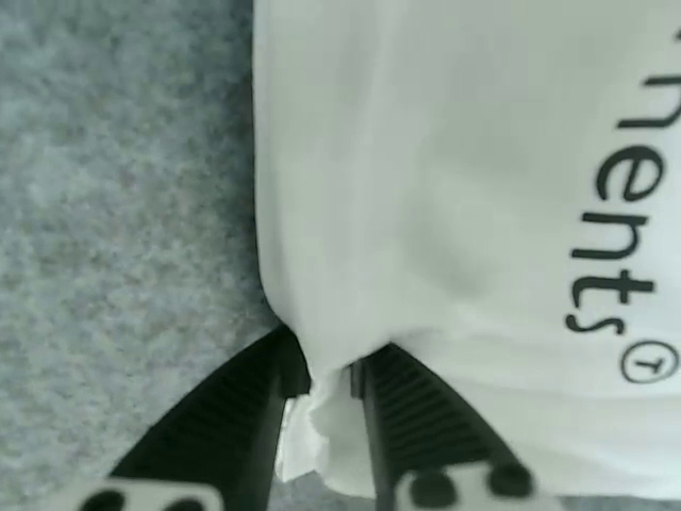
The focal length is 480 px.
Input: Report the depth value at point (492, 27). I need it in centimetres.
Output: 7.5 cm
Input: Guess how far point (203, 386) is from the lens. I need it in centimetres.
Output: 9.8 cm
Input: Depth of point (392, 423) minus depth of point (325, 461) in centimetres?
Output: -3.7 cm
